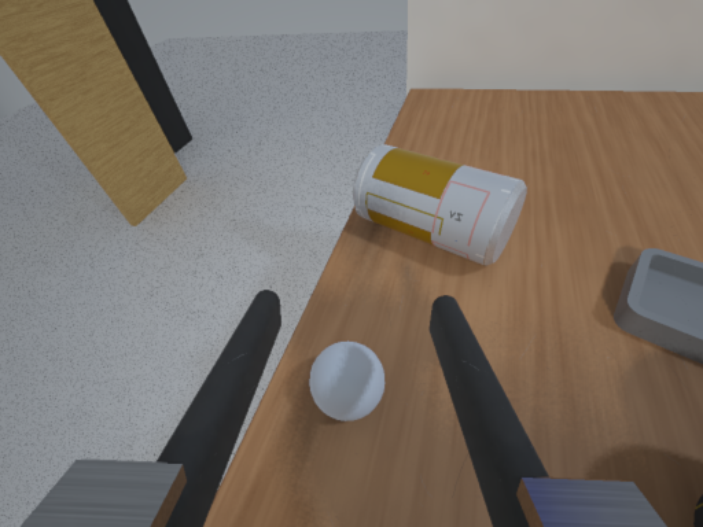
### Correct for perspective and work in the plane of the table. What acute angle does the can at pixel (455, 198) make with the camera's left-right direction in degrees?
37 degrees

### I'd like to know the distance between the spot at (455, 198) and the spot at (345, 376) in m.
0.142 m

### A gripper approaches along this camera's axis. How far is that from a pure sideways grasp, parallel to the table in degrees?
47 degrees

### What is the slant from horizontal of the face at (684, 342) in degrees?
90 degrees

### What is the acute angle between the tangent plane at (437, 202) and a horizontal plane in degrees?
50 degrees

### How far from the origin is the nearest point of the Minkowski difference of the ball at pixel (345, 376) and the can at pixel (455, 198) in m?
0.102 m

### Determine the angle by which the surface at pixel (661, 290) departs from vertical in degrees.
90 degrees

